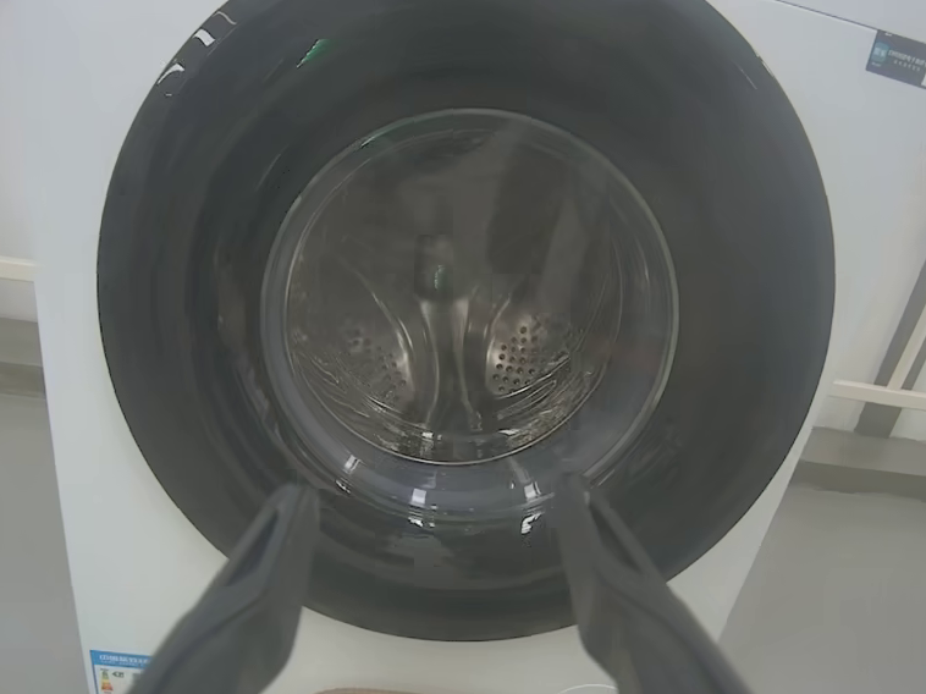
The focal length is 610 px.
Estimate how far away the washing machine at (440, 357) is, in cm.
41.2
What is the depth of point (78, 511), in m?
0.463
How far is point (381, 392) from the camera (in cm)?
48.8
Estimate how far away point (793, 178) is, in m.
0.349
